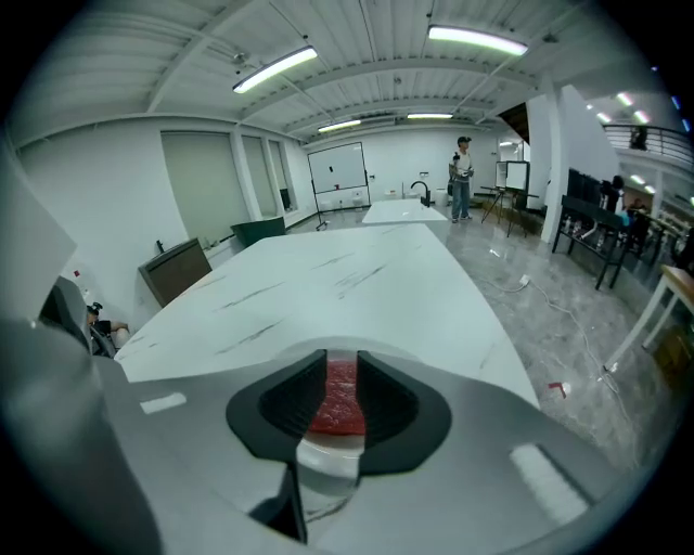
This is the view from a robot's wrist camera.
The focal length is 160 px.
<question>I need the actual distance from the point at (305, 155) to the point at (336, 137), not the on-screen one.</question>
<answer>Roughly 1.26 meters.</answer>
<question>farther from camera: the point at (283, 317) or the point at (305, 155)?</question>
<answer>The point at (305, 155).</answer>
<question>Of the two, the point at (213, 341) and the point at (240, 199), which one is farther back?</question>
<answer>The point at (240, 199).</answer>
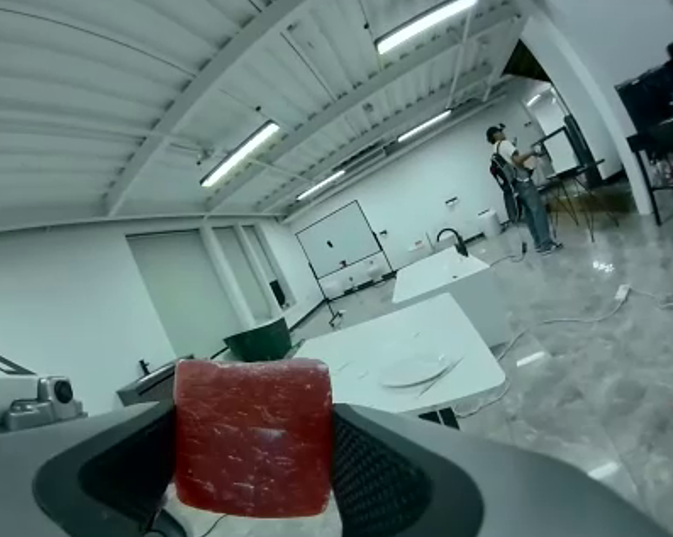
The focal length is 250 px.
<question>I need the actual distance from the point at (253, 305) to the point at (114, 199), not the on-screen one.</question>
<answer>Roughly 3.07 meters.</answer>
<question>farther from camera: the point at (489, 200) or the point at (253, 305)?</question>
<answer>The point at (489, 200).</answer>
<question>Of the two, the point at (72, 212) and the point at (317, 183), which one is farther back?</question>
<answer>The point at (317, 183).</answer>
